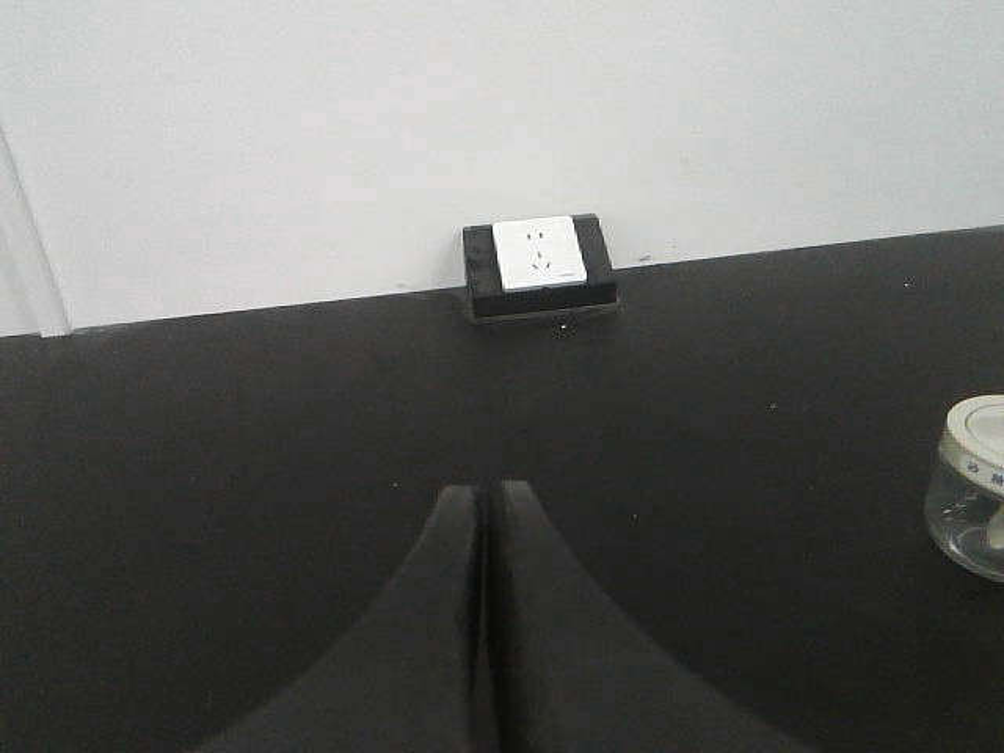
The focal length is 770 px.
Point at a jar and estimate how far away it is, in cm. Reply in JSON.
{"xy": [963, 505], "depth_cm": 41.1}
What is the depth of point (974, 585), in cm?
41.8
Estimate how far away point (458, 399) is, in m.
0.637
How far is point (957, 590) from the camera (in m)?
0.416
